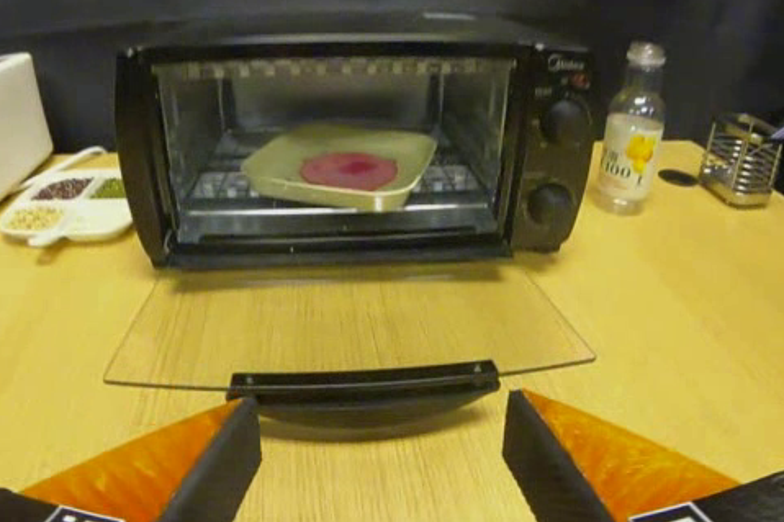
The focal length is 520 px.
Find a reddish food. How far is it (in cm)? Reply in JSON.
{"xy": [351, 171], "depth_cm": 41.1}
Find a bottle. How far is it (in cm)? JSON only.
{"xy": [634, 125], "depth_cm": 43.9}
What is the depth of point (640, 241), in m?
0.430
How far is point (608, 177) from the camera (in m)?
0.469
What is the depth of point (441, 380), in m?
0.228
